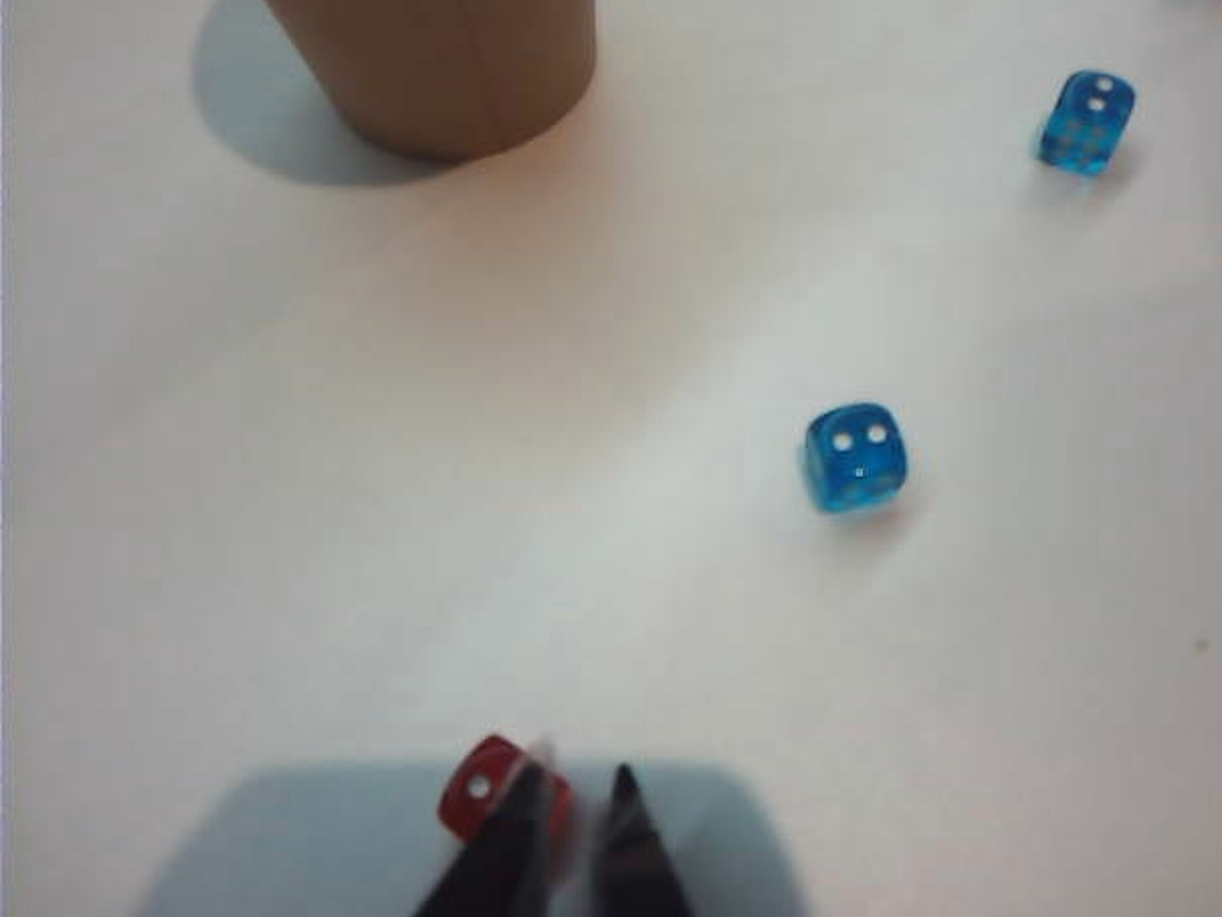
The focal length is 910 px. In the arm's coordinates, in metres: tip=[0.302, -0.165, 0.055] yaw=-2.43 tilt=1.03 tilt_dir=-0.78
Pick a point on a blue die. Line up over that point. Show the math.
Blue die: pixel (855, 455)
Spot straight below the gripper: (612, 830)
Gap right in the picture ≈ 0.034 m
Gap up in the picture ≈ 0.045 m
Picture right, in the arm's axes = (cos(yaw), sin(yaw)) = (cos(-2.43), sin(-2.43)) = (-0.757, -0.653)
Picture up, in the arm's axes = (-sin(yaw), cos(yaw)) = (0.653, -0.757)
Move = gap right × picture right + gap up × picture up = 0.034 × (-0.757, -0.653) + 0.045 × (0.653, -0.757) = (0.004, -0.056) m
New position = tip + move = (0.302, -0.165) + (0.004, -0.056) = (0.306, -0.221) m
Distance to move = √(0.004² + (-0.056)²) = 0.056 m
Lined up before the move (within 0.02 m)? 0.056 ≥ 0.02, so no
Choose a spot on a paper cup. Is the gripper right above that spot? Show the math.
Paper cup: pixel (437, 39)
Spot straight below the gripper: (612, 830)
Gap right in the picture ≈ -0.025 m
Gap up in the picture ≈ 0.106 m
Picture right, in the arm's axes = (cos(yaw), sin(yaw)) = (cos(-2.43), sin(-2.43)) = (-0.757, -0.653)
Picture up, in the arm's axes = (-sin(yaw), cos(yaw)) = (0.653, -0.757)
Move = gap right × picture right + gap up × picture up = -0.025 × (-0.757, -0.653) + 0.106 × (0.653, -0.757) = (0.088, -0.064) m
New position = tip + move = (0.302, -0.165) + (0.088, -0.064) = (0.390, -0.229) m
Distance to move = √(0.088² + (-0.064)²) = 0.109 m
Lined up (within 0.02 m)? 0.109 ≥ 0.02, so no
